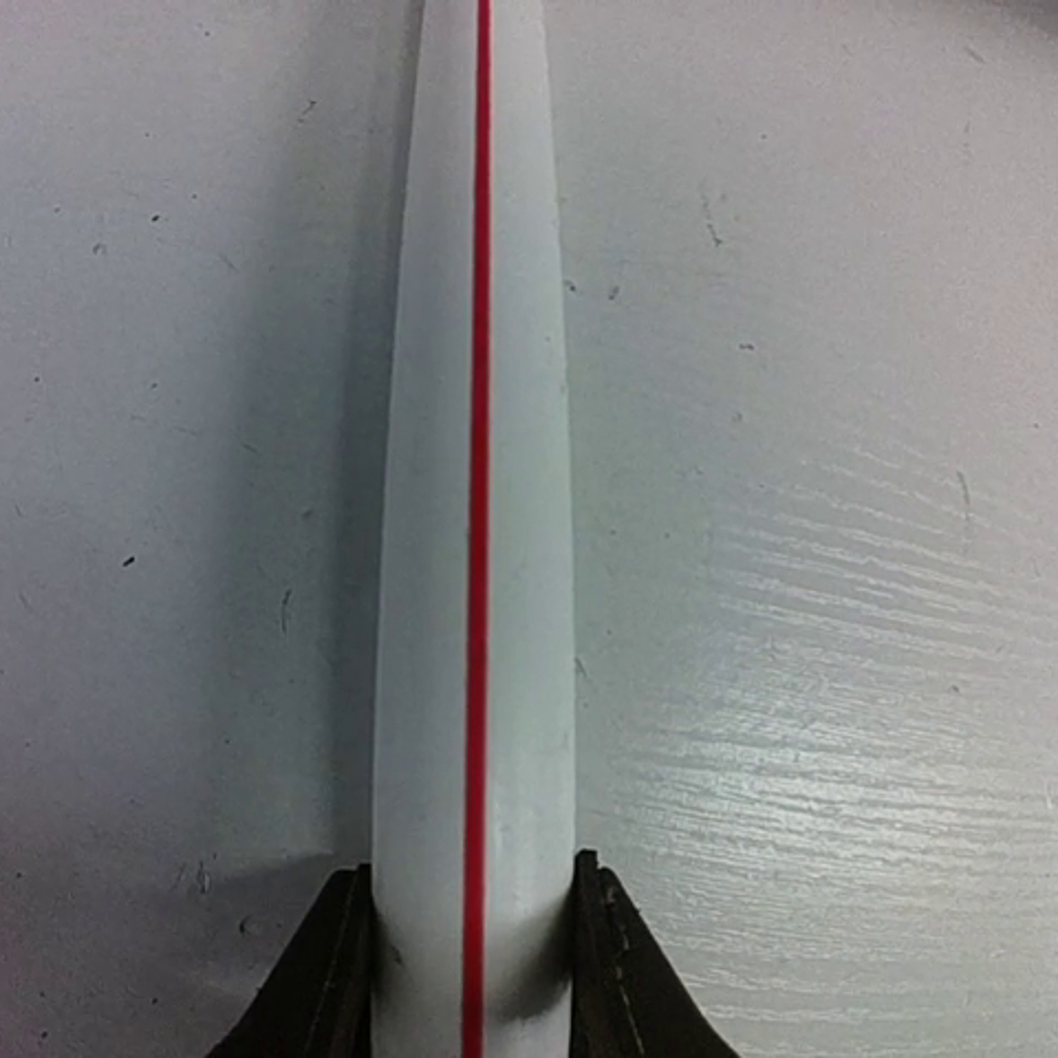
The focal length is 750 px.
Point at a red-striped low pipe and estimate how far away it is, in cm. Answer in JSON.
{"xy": [477, 792], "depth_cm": 8.9}
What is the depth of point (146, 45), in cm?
14.8
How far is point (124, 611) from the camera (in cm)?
10.7
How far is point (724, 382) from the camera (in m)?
0.120
